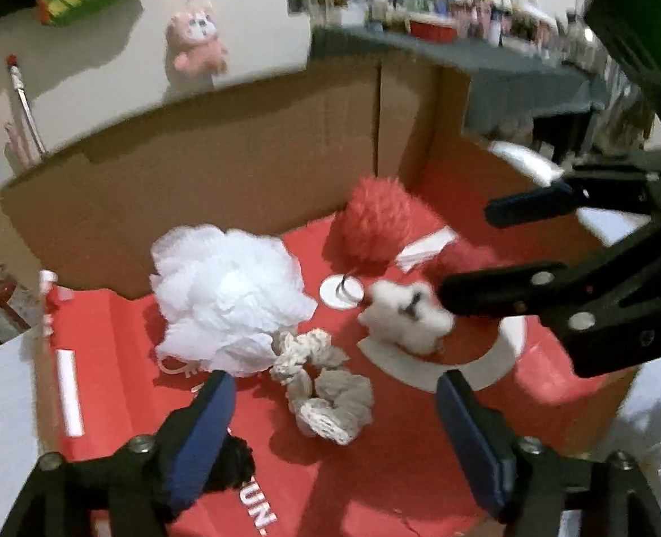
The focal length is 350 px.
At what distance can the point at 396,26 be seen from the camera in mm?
943

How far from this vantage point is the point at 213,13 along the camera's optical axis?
83.2cm

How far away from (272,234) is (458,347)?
0.17m

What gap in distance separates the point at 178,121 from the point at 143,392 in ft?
0.56

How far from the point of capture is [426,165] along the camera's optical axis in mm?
326

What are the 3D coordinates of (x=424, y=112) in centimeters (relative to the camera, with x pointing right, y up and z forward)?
(8.3, 14.0, 28.0)

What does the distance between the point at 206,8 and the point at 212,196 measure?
39.32 inches

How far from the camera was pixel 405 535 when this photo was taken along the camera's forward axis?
0.14 m

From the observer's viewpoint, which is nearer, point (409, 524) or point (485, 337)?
point (409, 524)

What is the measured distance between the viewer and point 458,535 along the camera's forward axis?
0.13 meters

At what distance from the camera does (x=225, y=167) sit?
224 millimetres

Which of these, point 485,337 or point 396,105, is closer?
point 485,337

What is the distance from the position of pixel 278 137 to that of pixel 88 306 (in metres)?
0.18

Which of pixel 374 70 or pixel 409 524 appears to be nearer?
pixel 409 524

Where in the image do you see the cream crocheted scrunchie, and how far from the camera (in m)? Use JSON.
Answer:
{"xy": [329, 391], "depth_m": 0.160}

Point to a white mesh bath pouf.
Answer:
[227, 301]

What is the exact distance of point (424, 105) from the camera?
274 millimetres

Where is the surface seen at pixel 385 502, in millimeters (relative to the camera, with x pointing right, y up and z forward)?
(29, -122, 150)

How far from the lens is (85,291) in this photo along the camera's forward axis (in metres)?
0.21
